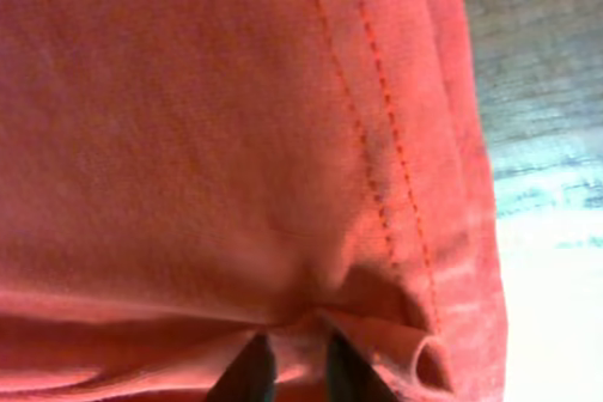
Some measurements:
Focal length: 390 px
Input: Do you know how far the fingertips are from the salmon-pink garment located at (x=205, y=177)? Roughly is fine. Write numbers in words.
Output: Five centimetres
